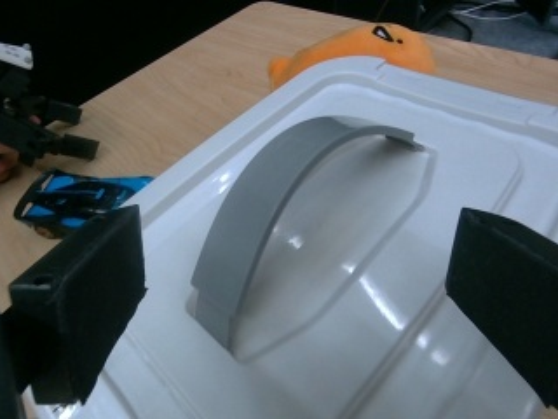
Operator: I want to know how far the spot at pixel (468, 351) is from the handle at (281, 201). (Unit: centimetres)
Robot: ~7.6 centimetres.
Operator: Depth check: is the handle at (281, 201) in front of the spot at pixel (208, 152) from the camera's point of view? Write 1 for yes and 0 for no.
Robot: 1
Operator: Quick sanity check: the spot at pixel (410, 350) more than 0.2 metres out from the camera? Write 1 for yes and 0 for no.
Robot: 0
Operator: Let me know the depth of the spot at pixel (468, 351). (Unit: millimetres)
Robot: ~123 millimetres.
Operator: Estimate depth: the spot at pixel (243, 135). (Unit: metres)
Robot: ~0.210 metres.
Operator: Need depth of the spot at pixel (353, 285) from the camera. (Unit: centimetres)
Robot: ~14.5 centimetres.
